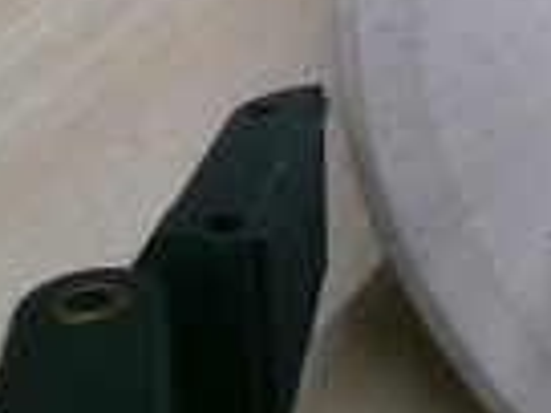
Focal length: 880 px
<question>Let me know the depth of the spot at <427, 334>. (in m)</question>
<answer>roughly 0.117 m</answer>
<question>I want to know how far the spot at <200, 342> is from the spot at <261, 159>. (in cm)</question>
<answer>roughly 1.9 cm</answer>
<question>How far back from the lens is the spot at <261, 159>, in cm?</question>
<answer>roughly 8.7 cm</answer>
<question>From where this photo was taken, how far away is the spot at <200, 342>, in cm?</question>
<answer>roughly 7.7 cm</answer>
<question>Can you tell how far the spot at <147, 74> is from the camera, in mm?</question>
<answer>roughly 140 mm</answer>
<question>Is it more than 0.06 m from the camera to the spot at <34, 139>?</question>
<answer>yes</answer>
